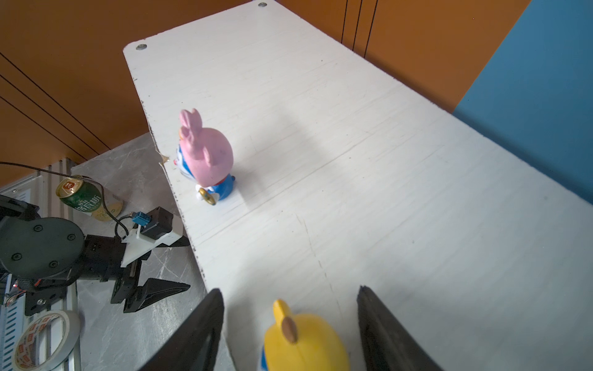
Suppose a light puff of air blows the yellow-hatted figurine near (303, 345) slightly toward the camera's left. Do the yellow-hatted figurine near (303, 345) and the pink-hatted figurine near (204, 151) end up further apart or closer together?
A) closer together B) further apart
A

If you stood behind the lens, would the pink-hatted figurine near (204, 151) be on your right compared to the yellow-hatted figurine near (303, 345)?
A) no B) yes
A

